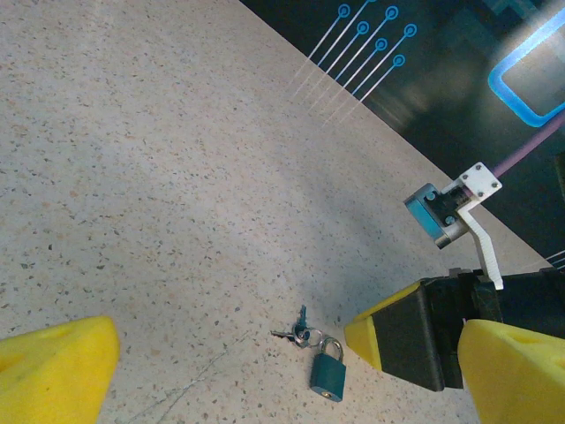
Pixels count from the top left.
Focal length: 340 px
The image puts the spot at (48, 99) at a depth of 24.5 cm.
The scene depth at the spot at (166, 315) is 21.0 cm.
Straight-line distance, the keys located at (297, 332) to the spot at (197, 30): 35.9 cm.
